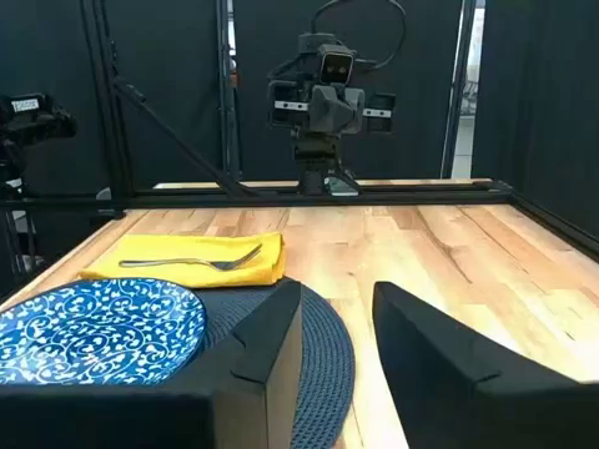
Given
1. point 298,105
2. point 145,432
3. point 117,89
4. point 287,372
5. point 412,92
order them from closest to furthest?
point 145,432 < point 287,372 < point 298,105 < point 117,89 < point 412,92

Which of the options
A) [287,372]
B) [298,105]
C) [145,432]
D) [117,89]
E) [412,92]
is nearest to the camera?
[145,432]

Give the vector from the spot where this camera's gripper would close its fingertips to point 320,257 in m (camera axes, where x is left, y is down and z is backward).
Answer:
(-0.017, 0.025, -0.428)

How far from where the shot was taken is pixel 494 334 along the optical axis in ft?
1.22

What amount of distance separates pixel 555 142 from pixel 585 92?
209 mm

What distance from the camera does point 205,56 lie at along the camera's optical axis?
1398 mm

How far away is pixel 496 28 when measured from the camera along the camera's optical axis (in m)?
1.52

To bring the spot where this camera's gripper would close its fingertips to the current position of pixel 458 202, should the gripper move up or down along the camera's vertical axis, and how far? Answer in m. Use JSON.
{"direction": "up", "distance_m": 0.060}

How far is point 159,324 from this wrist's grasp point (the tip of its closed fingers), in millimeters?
315

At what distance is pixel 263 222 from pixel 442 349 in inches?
23.85

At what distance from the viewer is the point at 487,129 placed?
1653 mm

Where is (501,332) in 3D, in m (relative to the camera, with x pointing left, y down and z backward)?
(-0.189, 0.101, -0.374)

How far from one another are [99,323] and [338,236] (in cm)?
34.1

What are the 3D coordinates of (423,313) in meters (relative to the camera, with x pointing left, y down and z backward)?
(-0.025, 0.018, -0.082)

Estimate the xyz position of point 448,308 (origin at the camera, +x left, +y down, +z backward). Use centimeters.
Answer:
(-15.5, 8.7, -41.5)

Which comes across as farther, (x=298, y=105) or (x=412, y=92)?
(x=412, y=92)

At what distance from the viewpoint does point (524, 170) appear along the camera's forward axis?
5.556 feet

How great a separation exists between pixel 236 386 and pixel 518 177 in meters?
1.91

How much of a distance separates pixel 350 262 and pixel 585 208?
1.69 metres

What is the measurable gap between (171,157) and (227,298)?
1087 millimetres

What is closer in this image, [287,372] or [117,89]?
[287,372]

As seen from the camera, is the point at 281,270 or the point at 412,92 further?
the point at 412,92

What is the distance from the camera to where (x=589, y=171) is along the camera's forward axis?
1.67 metres

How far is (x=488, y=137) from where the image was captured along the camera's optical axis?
1.66 metres

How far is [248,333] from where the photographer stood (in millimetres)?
72

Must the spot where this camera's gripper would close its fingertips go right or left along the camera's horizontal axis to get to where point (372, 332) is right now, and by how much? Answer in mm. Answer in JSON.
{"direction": "right", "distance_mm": 58}

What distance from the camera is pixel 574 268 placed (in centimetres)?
49.1
